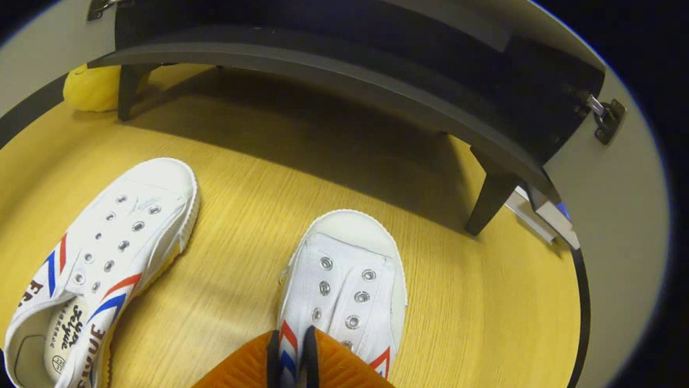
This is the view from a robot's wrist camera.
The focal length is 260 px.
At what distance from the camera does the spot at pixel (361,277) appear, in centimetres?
14.6 cm.
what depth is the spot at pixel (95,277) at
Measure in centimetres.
7.7 cm.
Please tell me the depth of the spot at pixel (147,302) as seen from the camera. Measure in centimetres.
10.6 cm.
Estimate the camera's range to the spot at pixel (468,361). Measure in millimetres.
156 mm.
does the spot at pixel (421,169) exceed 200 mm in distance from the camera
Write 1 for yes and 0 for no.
1
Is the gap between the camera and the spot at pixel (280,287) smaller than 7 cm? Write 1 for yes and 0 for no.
0
